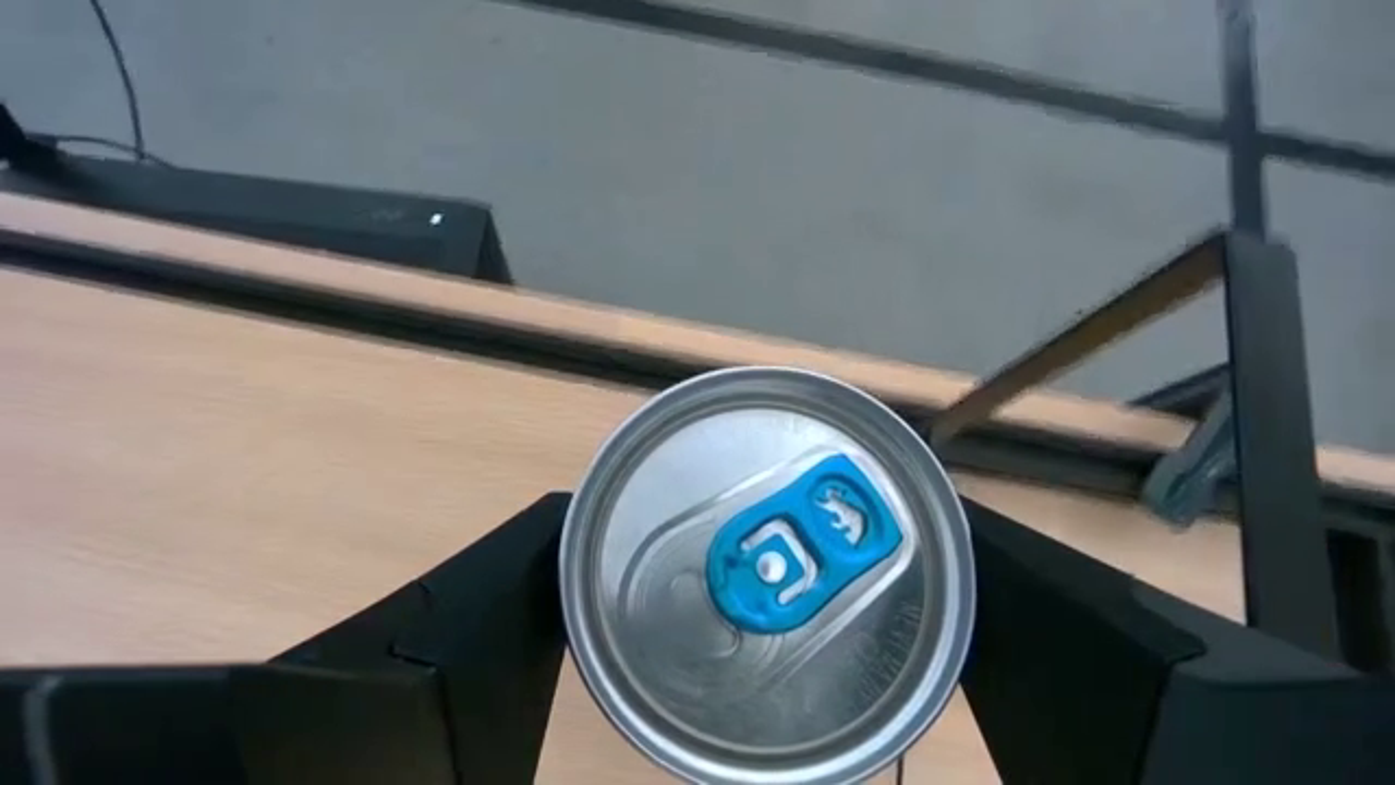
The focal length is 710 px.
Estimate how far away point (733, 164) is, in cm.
131.3
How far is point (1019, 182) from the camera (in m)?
1.352
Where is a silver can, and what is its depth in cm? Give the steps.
Location: (768, 557)
Opposite edges: (561, 576), (973, 576)
Apparent size = 973 − 561 = 412 px
Real size ≈ 5.2 cm
Depth = focal length × real size / apparent size = 710 × 5.2 / 412 = 9.0 cm
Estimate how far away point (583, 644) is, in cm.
8.6
